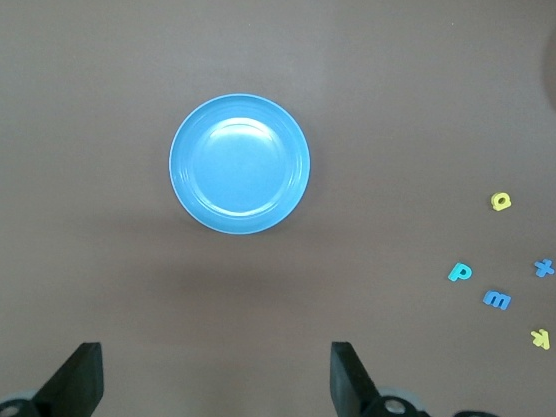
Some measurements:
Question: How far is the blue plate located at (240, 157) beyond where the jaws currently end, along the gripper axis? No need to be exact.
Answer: Roughly 41 centimeters.

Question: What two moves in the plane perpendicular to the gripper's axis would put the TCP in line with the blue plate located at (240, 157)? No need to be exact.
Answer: 1 centimeter to the right and 9 centimeters up.

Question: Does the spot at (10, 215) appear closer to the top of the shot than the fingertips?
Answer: Yes.

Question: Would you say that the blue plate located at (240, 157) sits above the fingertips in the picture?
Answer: Yes.

